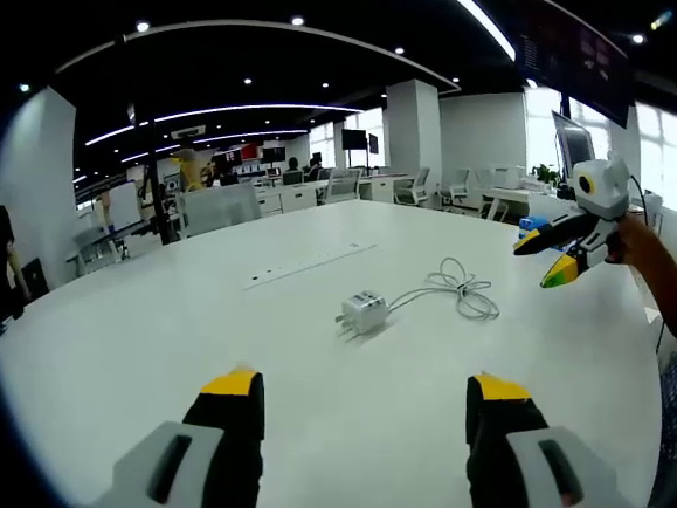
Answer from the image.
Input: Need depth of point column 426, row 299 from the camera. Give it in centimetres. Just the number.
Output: 33
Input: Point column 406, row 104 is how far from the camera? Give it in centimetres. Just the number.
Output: 370
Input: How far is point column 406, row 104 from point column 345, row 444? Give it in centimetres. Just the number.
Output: 468
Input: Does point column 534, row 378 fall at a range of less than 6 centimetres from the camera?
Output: No.
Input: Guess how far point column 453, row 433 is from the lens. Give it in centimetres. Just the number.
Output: 14
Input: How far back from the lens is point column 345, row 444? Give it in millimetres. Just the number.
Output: 144
